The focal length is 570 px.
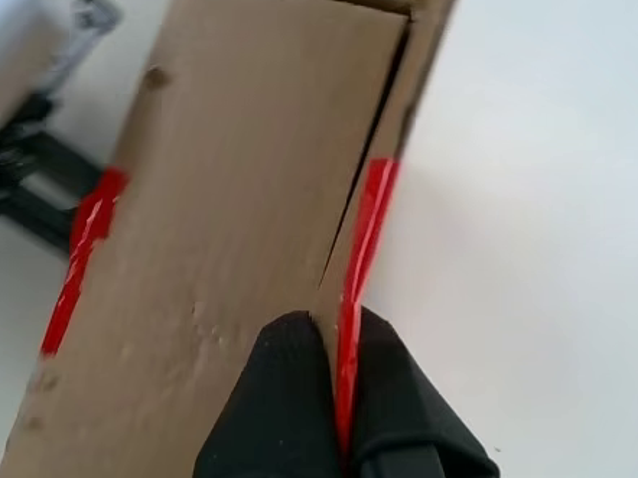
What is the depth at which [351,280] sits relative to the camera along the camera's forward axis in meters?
0.088

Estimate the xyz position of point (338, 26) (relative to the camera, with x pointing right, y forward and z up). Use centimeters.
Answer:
(0.4, 12.4, 4.5)

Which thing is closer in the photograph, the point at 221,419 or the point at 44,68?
the point at 221,419

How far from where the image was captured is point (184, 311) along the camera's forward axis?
11.6cm

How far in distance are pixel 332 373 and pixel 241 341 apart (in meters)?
0.044

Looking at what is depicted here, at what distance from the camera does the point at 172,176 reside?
12.5 cm

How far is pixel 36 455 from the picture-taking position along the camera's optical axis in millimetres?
113

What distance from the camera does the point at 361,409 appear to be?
6.4cm

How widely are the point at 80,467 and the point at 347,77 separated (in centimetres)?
9.6

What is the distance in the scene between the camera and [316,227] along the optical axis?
114mm

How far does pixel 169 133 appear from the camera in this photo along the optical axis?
0.128 meters

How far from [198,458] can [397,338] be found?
31 millimetres

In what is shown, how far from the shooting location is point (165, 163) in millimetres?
126

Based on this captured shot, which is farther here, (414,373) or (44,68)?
(44,68)

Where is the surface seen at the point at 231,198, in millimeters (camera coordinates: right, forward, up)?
(-19, 122, 9)

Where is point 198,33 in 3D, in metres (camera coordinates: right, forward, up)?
(-0.028, 0.132, 0.047)

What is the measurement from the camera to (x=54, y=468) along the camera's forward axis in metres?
0.111

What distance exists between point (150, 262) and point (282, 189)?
32 millimetres

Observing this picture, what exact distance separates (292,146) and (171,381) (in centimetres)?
5.4
